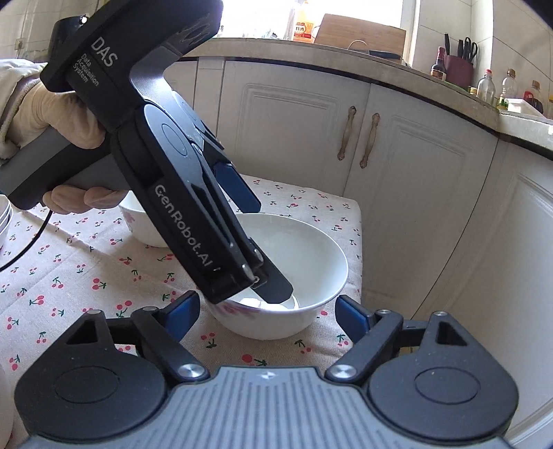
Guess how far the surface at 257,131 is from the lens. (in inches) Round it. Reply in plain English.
The distance between the lens and the surface at 257,131 is 25 inches.
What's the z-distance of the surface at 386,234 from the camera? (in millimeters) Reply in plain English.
From the viewpoint of this photo, the surface at 386,234 is 672 millimeters away.
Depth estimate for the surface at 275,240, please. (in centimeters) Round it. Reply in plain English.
The surface at 275,240 has a depth from the camera of 22 centimeters.
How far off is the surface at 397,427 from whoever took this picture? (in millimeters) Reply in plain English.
From the viewpoint of this photo, the surface at 397,427 is 35 millimeters away.
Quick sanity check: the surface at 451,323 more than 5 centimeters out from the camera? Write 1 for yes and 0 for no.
1
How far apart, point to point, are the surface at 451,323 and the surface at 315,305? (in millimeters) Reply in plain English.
Going straight from the surface at 451,323 to the surface at 315,305 covers 72 millimeters.
